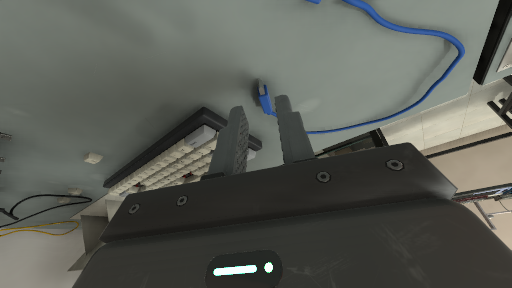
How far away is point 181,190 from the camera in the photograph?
72 mm

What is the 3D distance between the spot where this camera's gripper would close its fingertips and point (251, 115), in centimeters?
8.1

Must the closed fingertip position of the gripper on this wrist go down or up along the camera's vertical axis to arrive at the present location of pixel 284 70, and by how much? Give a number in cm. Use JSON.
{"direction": "up", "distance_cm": 4.4}

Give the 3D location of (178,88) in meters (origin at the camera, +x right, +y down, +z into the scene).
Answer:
(-0.078, -0.056, 0.184)

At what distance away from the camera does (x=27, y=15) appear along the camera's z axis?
4.81 inches

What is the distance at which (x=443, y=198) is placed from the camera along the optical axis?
0.150 ft

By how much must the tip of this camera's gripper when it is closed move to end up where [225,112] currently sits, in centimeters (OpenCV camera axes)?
(-4.1, -1.1, 7.1)

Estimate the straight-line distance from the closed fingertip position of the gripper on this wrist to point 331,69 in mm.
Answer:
90

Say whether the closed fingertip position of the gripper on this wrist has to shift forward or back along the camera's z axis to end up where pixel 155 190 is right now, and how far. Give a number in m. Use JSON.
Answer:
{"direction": "back", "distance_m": 0.074}

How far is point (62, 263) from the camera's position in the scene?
0.696m

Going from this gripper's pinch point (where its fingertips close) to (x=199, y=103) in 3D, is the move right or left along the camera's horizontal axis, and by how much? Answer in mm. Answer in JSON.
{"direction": "left", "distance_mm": 67}

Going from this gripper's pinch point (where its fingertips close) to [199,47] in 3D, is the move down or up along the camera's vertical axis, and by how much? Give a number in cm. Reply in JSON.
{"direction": "up", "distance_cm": 5.3}

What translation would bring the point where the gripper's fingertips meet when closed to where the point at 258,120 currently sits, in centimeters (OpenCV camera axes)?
(-0.1, -0.4, 9.0)

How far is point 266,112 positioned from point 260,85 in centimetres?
3.4

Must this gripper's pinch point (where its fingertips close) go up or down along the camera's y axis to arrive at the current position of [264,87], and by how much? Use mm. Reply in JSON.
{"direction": "up", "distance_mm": 31}

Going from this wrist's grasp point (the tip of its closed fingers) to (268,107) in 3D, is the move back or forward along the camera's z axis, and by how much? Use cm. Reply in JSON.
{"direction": "forward", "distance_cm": 4.5}

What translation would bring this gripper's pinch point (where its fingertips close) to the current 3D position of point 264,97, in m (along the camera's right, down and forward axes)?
(0.004, -0.020, 0.032)

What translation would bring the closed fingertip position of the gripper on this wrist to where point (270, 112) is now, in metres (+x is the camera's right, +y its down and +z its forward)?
(0.012, -0.008, 0.052)
